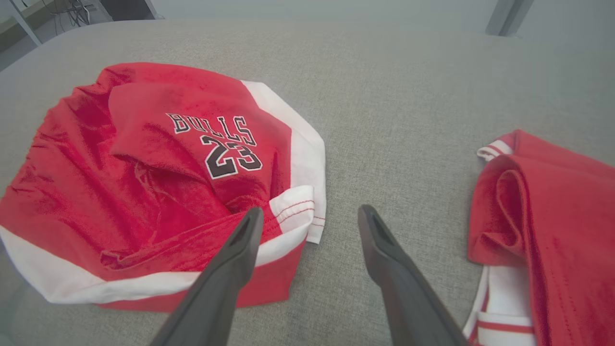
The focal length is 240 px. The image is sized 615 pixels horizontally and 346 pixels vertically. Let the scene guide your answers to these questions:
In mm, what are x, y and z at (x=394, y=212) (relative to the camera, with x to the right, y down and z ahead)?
(62, 14, 169)

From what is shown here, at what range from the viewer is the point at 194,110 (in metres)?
0.177

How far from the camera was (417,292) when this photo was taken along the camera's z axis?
0.068m

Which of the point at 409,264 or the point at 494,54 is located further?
the point at 494,54

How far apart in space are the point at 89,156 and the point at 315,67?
226 mm

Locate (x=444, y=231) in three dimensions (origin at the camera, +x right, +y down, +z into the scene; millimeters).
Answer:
(93, 25, 159)

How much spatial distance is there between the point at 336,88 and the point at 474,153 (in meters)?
0.139

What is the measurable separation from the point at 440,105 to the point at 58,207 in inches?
12.55

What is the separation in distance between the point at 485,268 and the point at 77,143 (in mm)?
297

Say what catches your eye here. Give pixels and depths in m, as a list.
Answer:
- hem (290,200): 0.143 m

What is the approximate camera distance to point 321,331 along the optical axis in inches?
5.67

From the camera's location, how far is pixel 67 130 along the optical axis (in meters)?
0.176

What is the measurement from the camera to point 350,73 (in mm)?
252

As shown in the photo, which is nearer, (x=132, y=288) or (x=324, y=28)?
(x=132, y=288)

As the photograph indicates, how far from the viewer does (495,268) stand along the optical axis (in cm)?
14.2

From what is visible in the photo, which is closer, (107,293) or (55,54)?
(107,293)

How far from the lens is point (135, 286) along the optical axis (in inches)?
5.41

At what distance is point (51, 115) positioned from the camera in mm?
181
